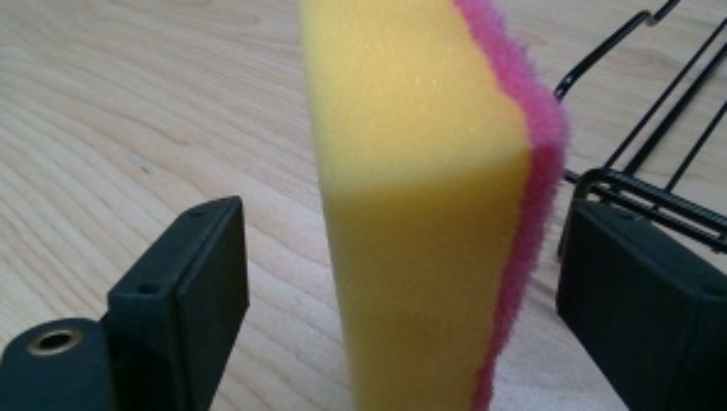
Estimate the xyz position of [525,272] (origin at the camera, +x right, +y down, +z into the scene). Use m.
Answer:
(0.023, 0.010, 0.076)

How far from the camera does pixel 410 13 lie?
3.24 inches

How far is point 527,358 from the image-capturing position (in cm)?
15.7

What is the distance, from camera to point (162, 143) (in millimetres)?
236

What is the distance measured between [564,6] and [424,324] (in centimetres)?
26.5

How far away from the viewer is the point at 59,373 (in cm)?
6.1

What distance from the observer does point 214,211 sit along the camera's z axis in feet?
0.310

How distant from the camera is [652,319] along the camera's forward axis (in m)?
0.076

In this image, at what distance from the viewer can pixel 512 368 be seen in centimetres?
15.5

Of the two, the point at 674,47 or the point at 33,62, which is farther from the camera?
the point at 33,62

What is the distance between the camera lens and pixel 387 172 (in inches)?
2.43

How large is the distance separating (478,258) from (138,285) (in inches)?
1.81

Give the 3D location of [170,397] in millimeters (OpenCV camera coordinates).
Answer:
(-26, 26, 71)

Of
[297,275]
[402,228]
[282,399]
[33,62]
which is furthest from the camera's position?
[33,62]

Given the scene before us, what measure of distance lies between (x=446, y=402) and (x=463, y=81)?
69mm

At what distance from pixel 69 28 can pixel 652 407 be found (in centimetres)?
34.9

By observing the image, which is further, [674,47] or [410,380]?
[674,47]

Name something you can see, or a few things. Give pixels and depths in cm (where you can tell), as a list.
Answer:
- wire basket (725, 133)
- sponge (429, 187): 6.2 cm
